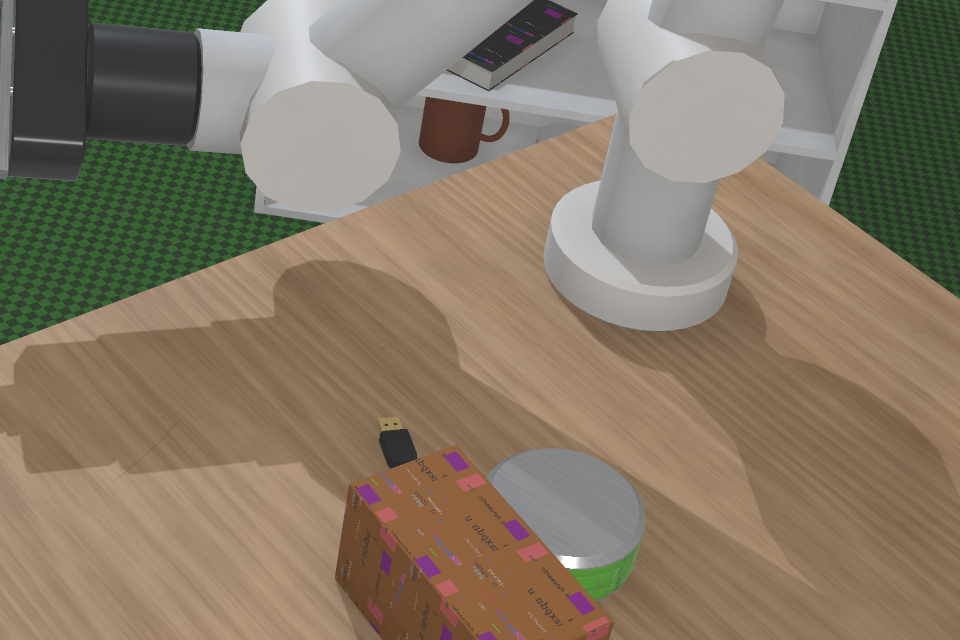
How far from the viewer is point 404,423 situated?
1.028 m

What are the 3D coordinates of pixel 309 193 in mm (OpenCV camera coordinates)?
(-96, -71, 1053)

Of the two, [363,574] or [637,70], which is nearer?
[363,574]

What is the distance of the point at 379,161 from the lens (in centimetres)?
104.5

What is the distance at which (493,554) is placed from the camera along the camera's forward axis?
86.8 cm

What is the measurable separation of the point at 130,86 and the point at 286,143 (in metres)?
0.089

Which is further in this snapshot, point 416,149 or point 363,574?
point 416,149

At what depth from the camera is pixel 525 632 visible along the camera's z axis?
0.834 m

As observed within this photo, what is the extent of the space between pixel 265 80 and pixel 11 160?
0.469 ft

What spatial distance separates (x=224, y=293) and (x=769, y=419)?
32.5cm

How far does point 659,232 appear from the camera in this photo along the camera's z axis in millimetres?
1100

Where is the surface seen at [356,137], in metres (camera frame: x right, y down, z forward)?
(-0.068, -0.101, 1.032)

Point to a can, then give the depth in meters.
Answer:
[576, 512], 0.945 meters

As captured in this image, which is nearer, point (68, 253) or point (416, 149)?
point (68, 253)

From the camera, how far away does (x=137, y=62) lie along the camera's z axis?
100.9 cm

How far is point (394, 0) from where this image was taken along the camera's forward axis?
1.005 m

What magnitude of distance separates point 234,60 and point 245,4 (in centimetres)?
200.6

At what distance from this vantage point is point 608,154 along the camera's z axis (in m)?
1.107
